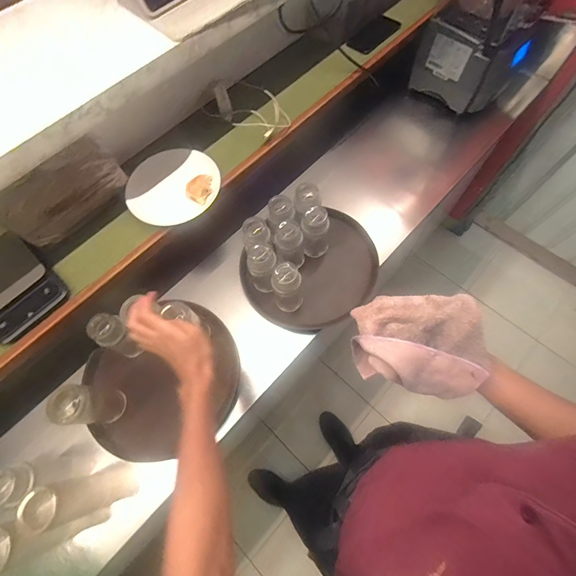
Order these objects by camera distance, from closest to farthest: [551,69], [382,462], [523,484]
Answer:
[523,484]
[382,462]
[551,69]

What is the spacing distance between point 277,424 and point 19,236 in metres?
2.043

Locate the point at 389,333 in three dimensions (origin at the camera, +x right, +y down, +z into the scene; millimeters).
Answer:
(172, 77, 528)

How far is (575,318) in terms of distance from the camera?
166.8cm

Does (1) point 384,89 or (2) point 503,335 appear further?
(2) point 503,335

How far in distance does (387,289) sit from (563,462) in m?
1.853

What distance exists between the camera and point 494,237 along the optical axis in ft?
5.985

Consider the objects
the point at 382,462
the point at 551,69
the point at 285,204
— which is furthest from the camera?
the point at 551,69

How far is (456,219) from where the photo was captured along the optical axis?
5.872 feet

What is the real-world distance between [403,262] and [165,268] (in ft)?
5.218

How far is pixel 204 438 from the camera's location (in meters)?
0.448

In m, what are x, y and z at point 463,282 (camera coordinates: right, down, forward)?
(1.052, -0.034, 1.868)

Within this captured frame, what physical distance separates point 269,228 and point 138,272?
1.058ft

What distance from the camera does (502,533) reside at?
21.5cm

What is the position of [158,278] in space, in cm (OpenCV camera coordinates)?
(-31.5, -2.4, 75.8)

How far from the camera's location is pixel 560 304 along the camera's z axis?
171.7 cm

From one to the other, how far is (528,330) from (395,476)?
70.12 inches

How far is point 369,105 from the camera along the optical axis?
4.025 ft

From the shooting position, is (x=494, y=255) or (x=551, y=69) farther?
(x=494, y=255)

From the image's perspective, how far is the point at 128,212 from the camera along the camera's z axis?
632 millimetres

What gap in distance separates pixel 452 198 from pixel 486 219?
0.879 feet

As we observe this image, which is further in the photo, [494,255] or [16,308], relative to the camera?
[494,255]

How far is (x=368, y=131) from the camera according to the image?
135.9cm
